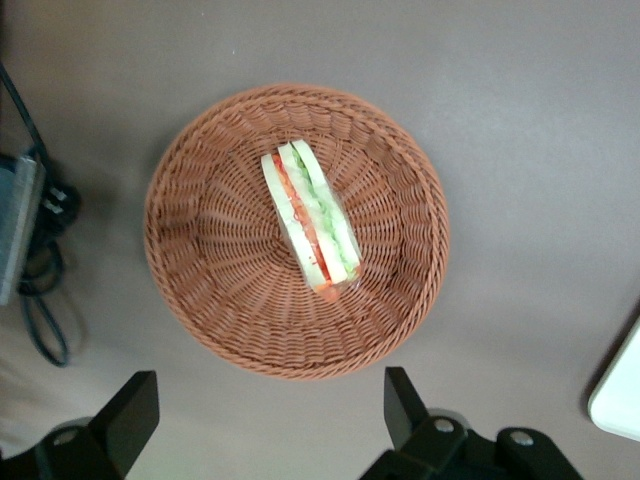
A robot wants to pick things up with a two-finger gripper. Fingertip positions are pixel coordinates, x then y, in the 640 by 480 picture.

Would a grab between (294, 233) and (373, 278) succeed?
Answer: No

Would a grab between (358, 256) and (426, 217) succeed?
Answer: No

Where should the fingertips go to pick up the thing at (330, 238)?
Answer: [[274, 252], [367, 206]]

